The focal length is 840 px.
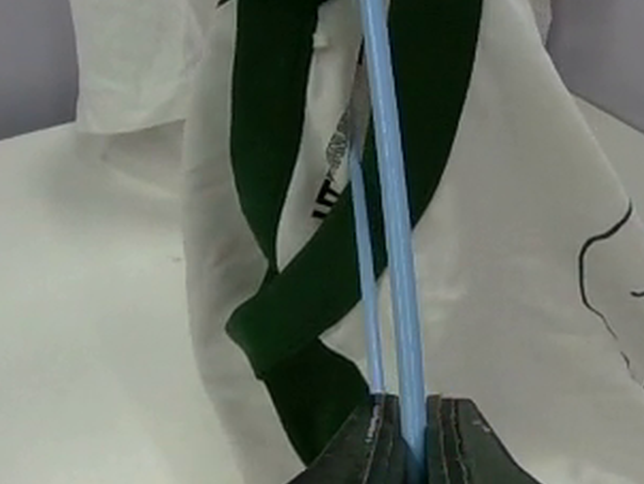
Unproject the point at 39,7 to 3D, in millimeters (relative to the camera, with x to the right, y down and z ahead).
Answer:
(-225, -188, 717)

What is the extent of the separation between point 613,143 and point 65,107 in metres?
0.47

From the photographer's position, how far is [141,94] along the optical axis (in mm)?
583

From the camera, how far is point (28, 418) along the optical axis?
0.46 m

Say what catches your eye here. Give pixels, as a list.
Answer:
- hanger (378, 111)

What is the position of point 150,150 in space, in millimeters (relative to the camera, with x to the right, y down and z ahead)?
(-134, -71, 691)

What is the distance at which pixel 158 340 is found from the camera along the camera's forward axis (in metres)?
0.51

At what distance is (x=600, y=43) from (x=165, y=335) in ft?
1.64

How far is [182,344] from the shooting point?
0.51 m

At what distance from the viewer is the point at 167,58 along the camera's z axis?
56.4cm

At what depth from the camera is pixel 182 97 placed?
568 millimetres

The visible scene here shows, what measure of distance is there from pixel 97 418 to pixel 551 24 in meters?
0.58

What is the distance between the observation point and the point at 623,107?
2.525ft

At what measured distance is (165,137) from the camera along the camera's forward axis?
702 millimetres
